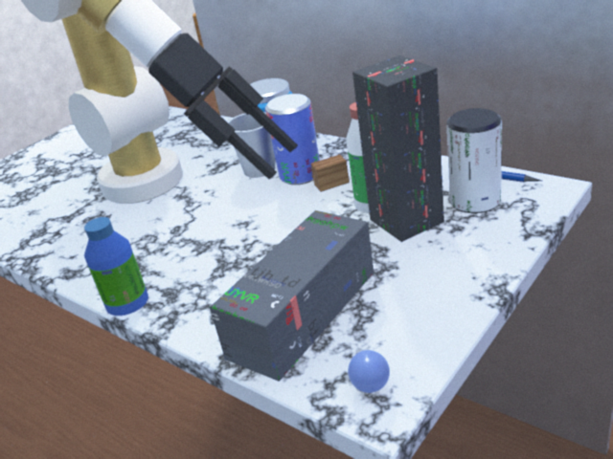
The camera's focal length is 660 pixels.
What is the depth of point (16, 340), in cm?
218.3
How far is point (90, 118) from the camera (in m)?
0.965
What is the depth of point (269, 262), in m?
0.707
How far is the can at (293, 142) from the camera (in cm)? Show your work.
Physical size ~ 13.2 cm
Edges: (286, 94), (300, 183)
Apparent size = sqrt((300 - 286)**2 + (183 - 94)**2) = 90 px
Distance from the camera = focal length * physical size / apparent size = 660 * 13.2 / 90 = 96.8 cm
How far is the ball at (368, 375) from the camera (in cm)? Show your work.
Physical size ~ 3.8 cm
Edges: (368, 350), (368, 392)
Apparent size = 392 - 350 = 42 px
Distance from the camera = focal length * physical size / apparent size = 660 * 3.8 / 42 = 59.7 cm
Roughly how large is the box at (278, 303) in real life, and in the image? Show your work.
Physical size ~ 20.9 cm
Edges: (229, 361), (353, 219)
Apparent size = sqrt((353 - 229)**2 + (361 - 219)**2) = 189 px
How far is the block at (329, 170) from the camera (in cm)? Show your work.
Physical size ~ 4.2 cm
Edges: (326, 159), (334, 186)
Apparent size = sqrt((334 - 326)**2 + (186 - 159)**2) = 28 px
Distance from the camera = focal length * physical size / apparent size = 660 * 4.2 / 28 = 99.0 cm
